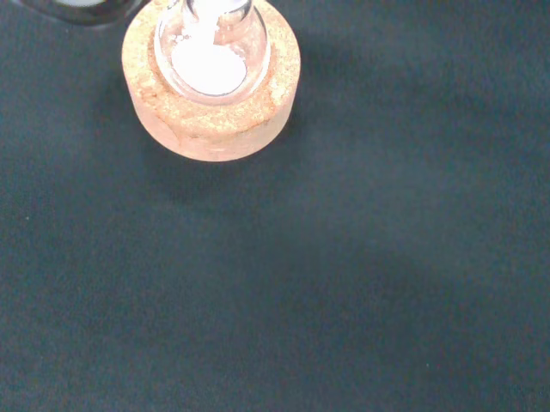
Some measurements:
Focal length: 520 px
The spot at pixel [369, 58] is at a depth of 28 cm.
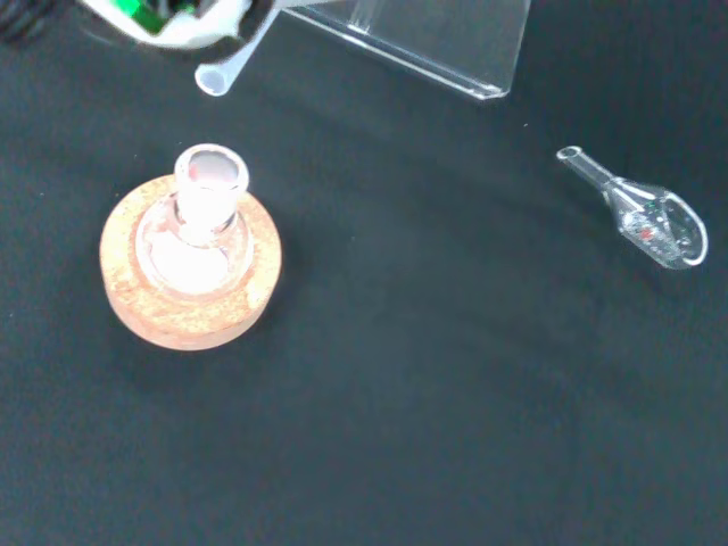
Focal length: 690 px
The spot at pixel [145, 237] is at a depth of 30 cm.
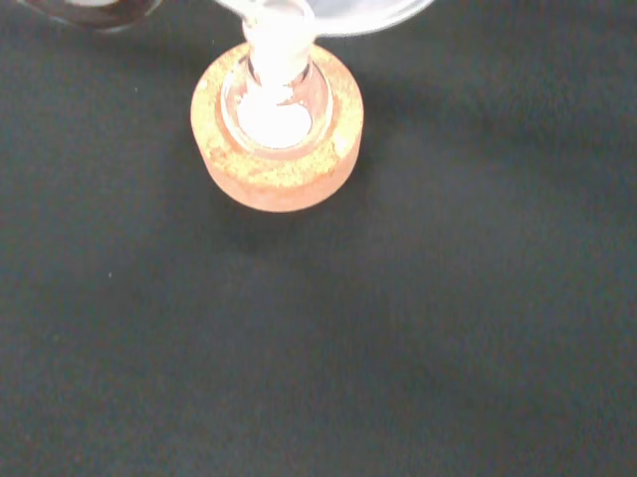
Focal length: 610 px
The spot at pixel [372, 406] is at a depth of 26 cm.
